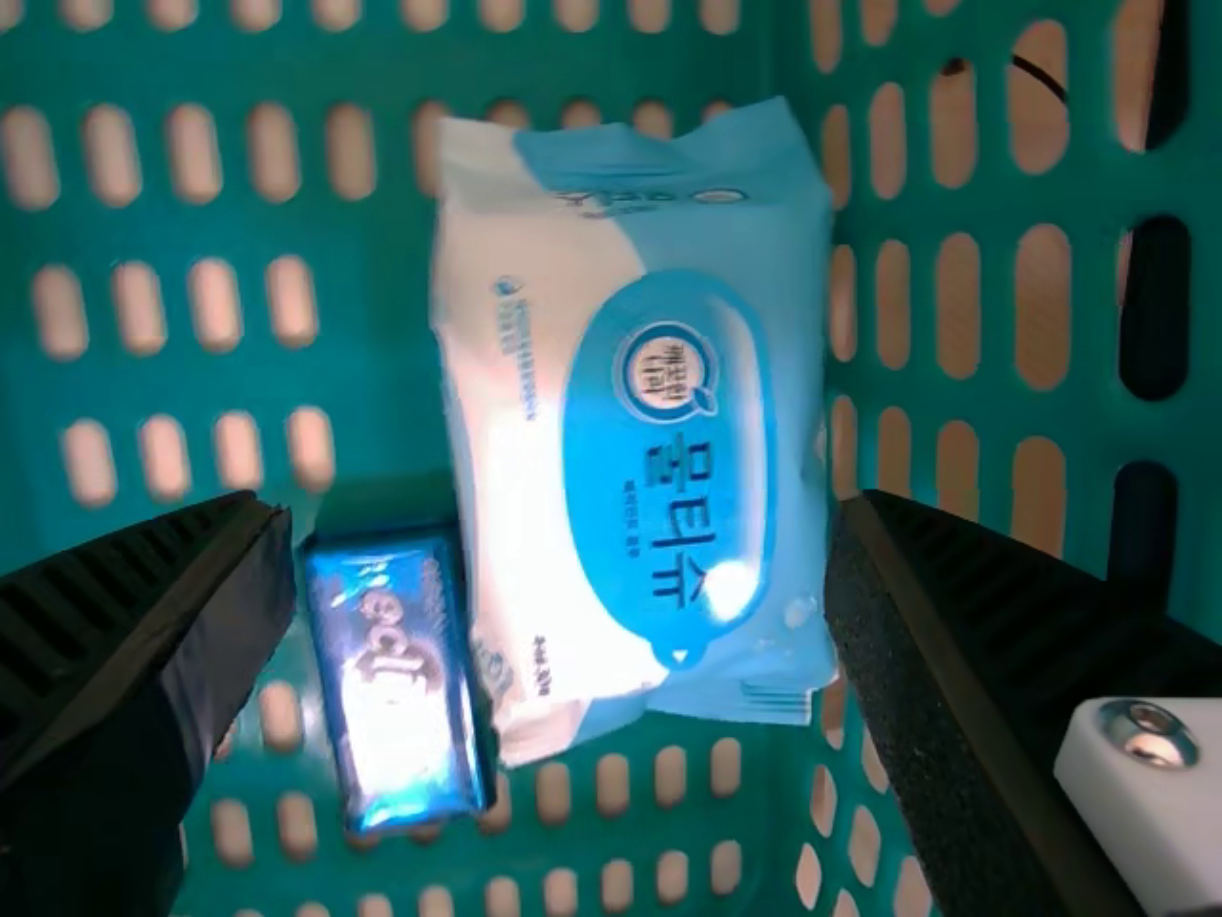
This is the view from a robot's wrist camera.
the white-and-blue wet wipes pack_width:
3.1 inches
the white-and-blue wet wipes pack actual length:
5.4 inches
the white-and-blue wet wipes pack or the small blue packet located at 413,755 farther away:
the small blue packet
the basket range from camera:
6.9 inches
